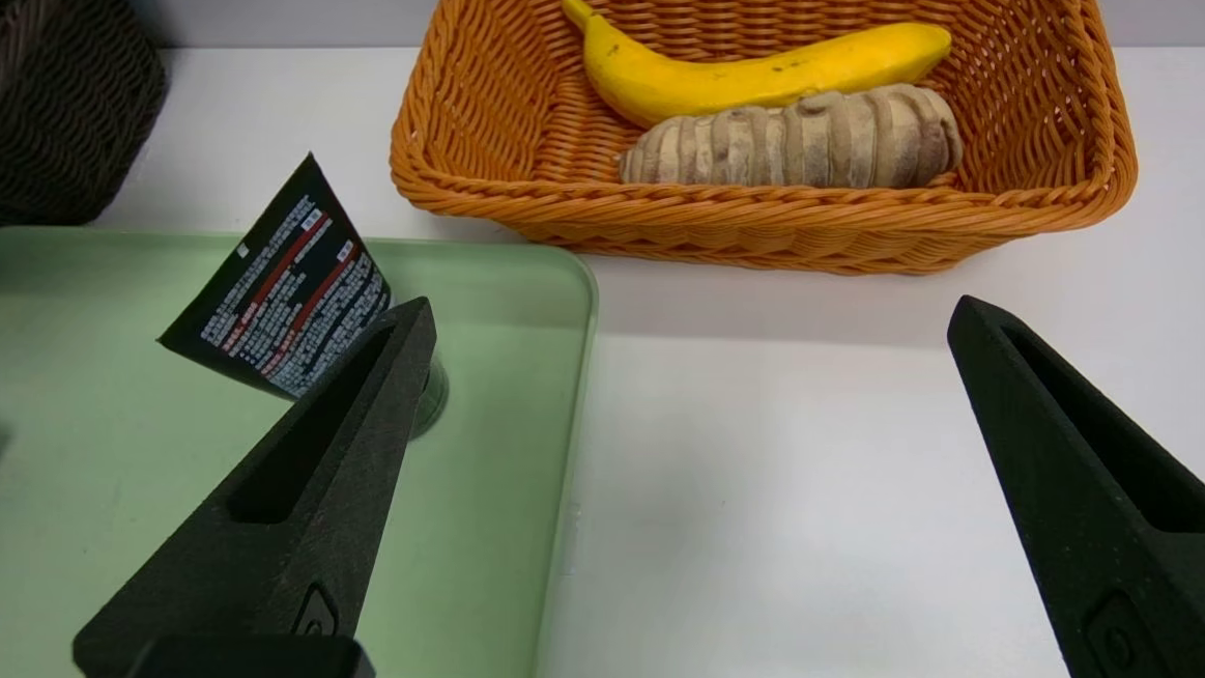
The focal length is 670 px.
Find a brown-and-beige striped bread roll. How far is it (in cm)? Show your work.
Location: (802, 141)
Endpoints: (642, 135), (958, 135)
Size in pixels = 958 - 642 = 316 px
Real size ≈ 13.6 cm
Distance from the camera = focal length × real size / size in pixels = 670 × 13.6 / 316 = 28.8 cm
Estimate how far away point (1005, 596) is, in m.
0.27
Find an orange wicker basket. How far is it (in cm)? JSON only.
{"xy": [761, 219], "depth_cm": 25.6}
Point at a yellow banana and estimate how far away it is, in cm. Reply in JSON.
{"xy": [761, 74], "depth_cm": 33.6}
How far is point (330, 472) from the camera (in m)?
0.08
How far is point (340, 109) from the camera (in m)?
0.43
